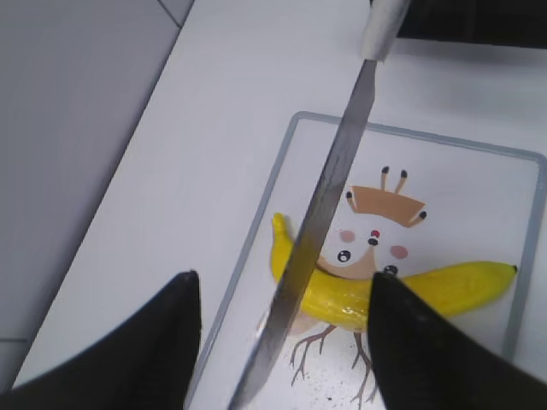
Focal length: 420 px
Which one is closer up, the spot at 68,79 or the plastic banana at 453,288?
plastic banana at 453,288

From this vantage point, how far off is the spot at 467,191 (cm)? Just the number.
34.7

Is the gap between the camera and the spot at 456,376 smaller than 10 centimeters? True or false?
true

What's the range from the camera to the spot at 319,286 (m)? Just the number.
0.323

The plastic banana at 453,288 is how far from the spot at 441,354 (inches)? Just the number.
9.4

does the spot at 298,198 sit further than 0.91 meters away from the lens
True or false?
false

